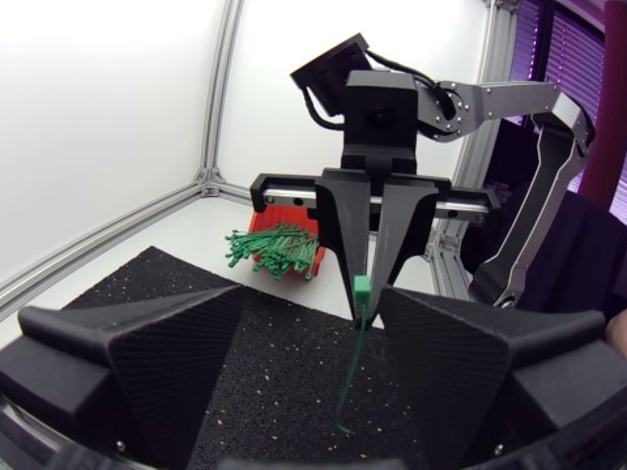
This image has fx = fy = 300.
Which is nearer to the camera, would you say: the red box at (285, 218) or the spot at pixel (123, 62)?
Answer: the spot at pixel (123, 62)
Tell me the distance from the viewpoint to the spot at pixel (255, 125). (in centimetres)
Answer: approx. 78.7 cm
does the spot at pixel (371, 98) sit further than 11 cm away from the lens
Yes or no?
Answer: yes
